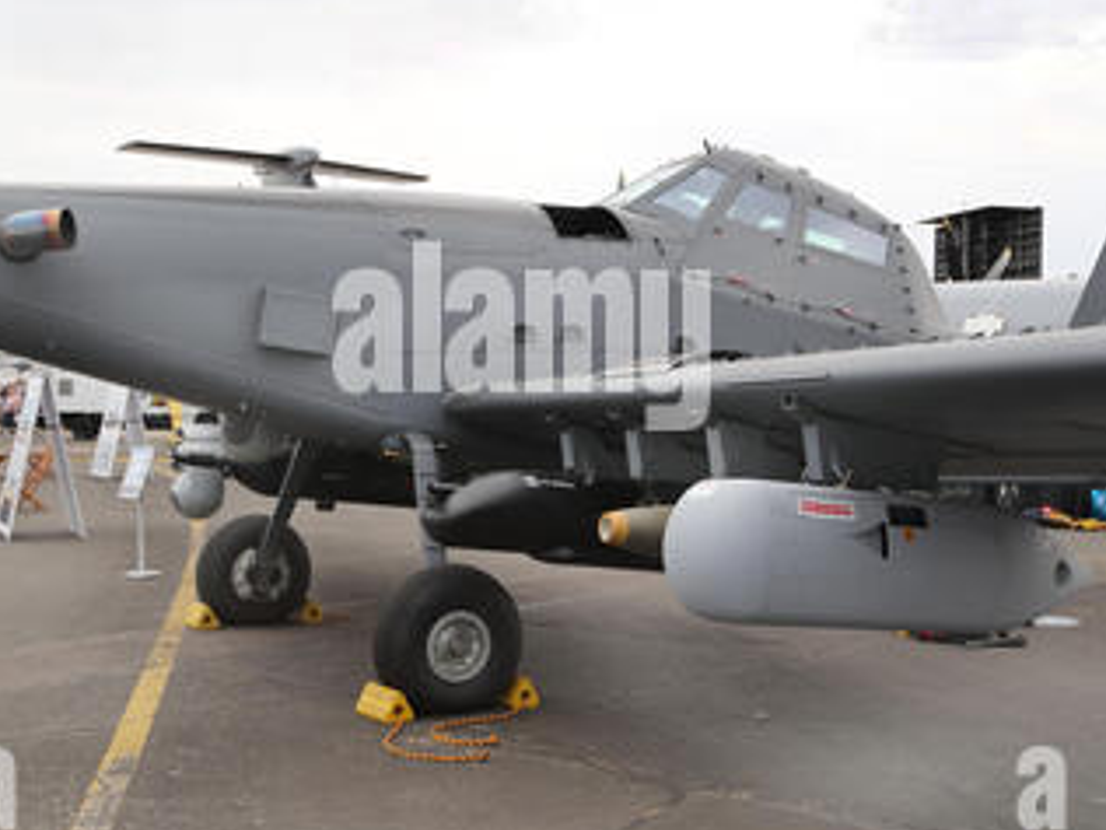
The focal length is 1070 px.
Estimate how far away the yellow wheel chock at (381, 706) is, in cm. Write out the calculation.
Opposite edges: (358, 695), (414, 717)
Real size ~ 27.2 cm
Size in the image = sqrt((414 - 358)**2 + (717 - 695)**2) = 60 px
Depth = focal length * real size / size in the image = 1070 * 27.2 / 60 = 485.1 cm
